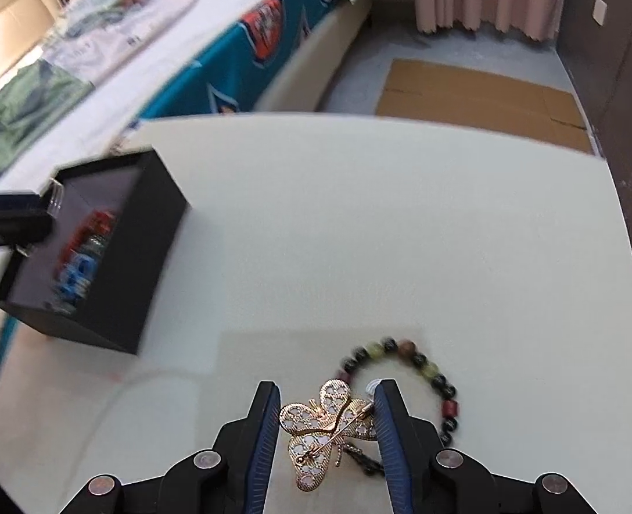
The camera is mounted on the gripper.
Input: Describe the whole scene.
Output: A gripper is at a white table, with a sparkly gold butterfly brooch between its jaws and a beaded bracelet just behind it. A black open box with red and blue items inside is on the left. In the background there is patterned bedding, a flat piece of cardboard on the floor and a pinkish curtain.
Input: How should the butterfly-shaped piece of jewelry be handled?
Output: Grip it gently so its delicate wings and stones aren't bent or damaged.
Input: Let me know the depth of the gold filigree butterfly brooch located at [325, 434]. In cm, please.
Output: 12.1 cm
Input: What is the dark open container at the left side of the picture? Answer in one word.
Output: Box
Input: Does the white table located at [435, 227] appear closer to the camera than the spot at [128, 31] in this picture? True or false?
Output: True
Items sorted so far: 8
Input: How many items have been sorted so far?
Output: So far, 8 items have been sorted.
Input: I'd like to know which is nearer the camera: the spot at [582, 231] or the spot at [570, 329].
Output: The spot at [570, 329]
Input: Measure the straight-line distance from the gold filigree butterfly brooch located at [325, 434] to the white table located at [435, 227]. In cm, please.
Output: 13.8 cm
